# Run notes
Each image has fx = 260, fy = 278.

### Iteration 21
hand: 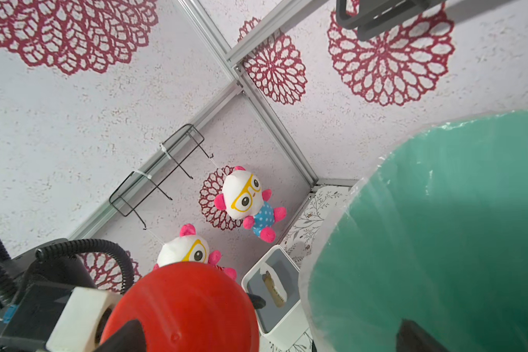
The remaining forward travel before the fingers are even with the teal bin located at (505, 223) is 141 mm.

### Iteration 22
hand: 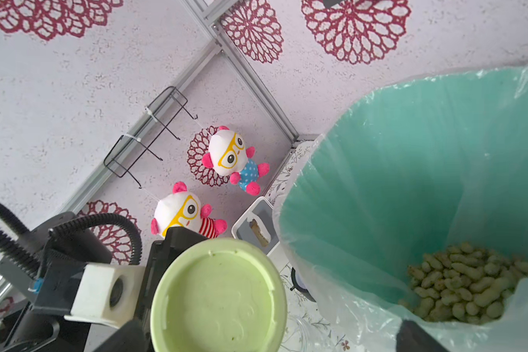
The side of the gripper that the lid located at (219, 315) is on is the left.

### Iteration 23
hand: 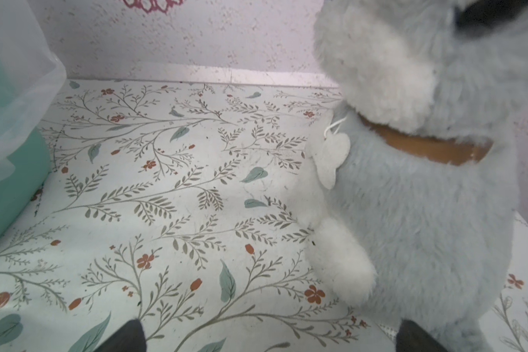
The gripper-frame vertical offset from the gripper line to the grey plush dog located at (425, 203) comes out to 22 mm up.
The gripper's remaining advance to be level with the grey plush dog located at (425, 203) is 54 mm.
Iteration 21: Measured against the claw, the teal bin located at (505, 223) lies right.
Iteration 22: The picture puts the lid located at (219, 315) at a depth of 147 mm.
